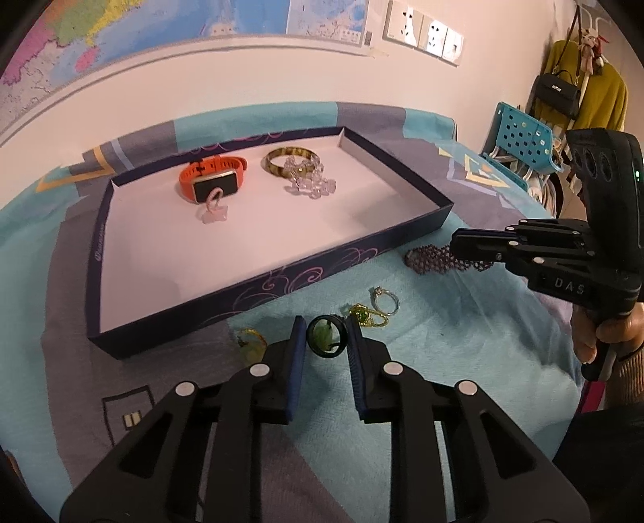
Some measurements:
Depth to the turquoise patterned cloth near column 463, row 354, please.
Answer:
144 mm
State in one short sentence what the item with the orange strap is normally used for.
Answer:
It is worn on the wrist to tell the time and track activity.
When you look at this photo, can you tell me which of the two, the spot at column 466, row 285 or the spot at column 453, row 380, is positioned farther away from the camera that took it?
Answer:
The spot at column 466, row 285
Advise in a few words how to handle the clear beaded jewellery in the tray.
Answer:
Grip gently, avoid pulling
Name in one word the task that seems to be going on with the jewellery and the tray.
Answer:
Sorting
Would you say the orange smartwatch near column 211, row 177 sits under 100 mm away from the camera?
Answer:
No
